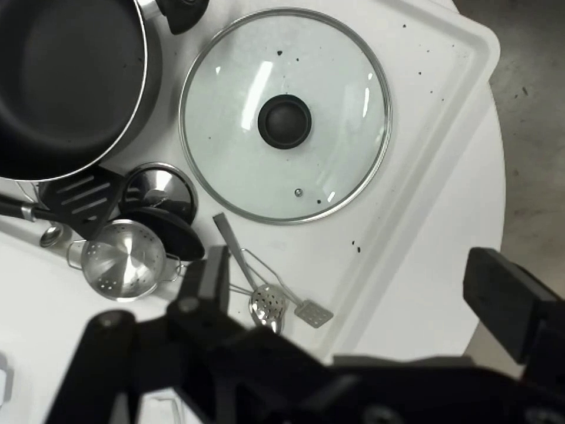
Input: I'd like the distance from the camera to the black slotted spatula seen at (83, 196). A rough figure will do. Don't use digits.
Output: four hundred ninety-five millimetres
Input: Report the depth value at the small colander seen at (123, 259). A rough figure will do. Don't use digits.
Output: four hundred ninety-six millimetres
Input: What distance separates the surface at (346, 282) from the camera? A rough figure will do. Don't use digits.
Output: five hundred fifty-one millimetres
